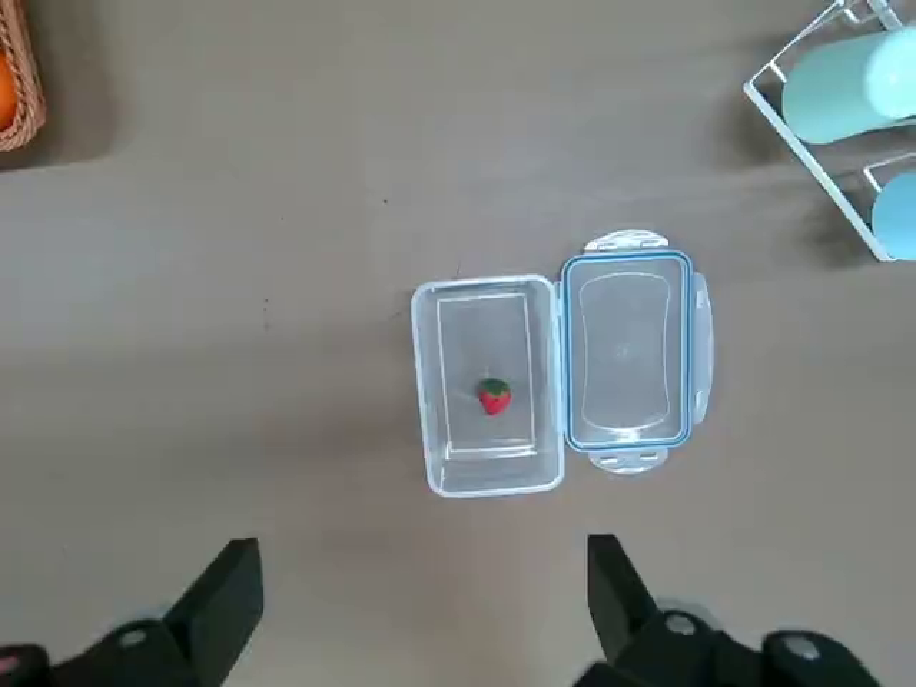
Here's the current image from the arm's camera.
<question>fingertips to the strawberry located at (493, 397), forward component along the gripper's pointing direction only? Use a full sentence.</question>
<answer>Ignoring sideways offset, the strawberry located at (493, 397) is ahead of the fingertips along the tool axis by 38.9 centimetres.</answer>
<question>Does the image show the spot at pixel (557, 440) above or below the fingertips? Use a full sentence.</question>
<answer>The spot at pixel (557, 440) appears above the fingertips in the image.</answer>
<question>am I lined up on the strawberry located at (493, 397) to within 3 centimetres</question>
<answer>Nope.</answer>
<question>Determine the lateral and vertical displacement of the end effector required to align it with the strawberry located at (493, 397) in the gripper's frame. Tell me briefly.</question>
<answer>It's 4.0 centimetres to the right and 4.1 centimetres down.</answer>
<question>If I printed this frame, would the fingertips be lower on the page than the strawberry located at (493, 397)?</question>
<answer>Yep.</answer>
